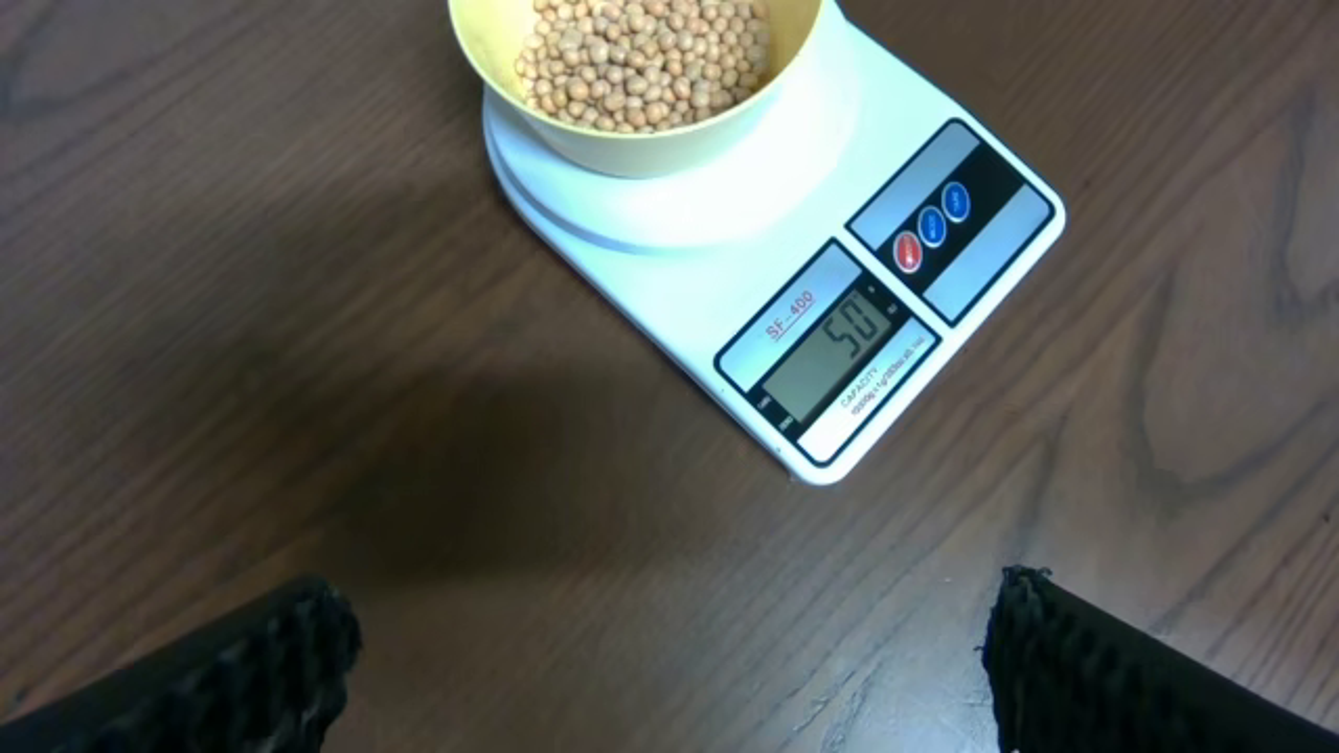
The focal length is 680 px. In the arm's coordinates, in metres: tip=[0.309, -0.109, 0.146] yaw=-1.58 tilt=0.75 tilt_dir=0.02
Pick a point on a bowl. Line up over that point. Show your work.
Bowl: pixel (695, 143)
Where the gripper would land: (684, 598)
Error right in the image: about 0.004 m
Error up in the image: about 0.133 m
Image right, in the arm's axes = (cos(yaw), sin(yaw)) = (cos(-1.58), sin(-1.58)) = (-0.009, -1.000)
Image up, in the arm's axes = (-sin(yaw), cos(yaw)) = (1.000, -0.009)
Move = error right * image right + error up * image up = 0.004 * (-0.009, -1.000) + 0.133 * (1.000, -0.009) = (0.133, -0.005) m
New position = tip + move = (0.309, -0.109) + (0.133, -0.005) = (0.442, -0.114) m
Distance to move = sqrt(0.133^2 + (-0.005)^2) = 0.133 m
Lined up already (within 0.02 m)? 0.133 >= 0.02, so no
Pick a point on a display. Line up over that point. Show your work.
Display: pixel (852, 331)
Where the gripper would land: (684, 598)
Error right in the image: about 0.061 m
Error up in the image: about 0.093 m
Image right, in the arm's axes = (cos(yaw), sin(yaw)) = (cos(-1.58), sin(-1.58)) = (-0.009, -1.000)
Image up, in the arm's axes = (-sin(yaw), cos(yaw)) = (1.000, -0.009)
Move = error right * image right + error up * image up = 0.061 * (-0.009, -1.000) + 0.093 * (1.000, -0.009) = (0.092, -0.062) m
New position = tip + move = (0.309, -0.109) + (0.092, -0.062) = (0.401, -0.171) m
Distance to move = sqrt(0.092^2 + (-0.062)^2) = 0.111 m
Lined up already (within 0.02 m)? 0.111 >= 0.02, so no
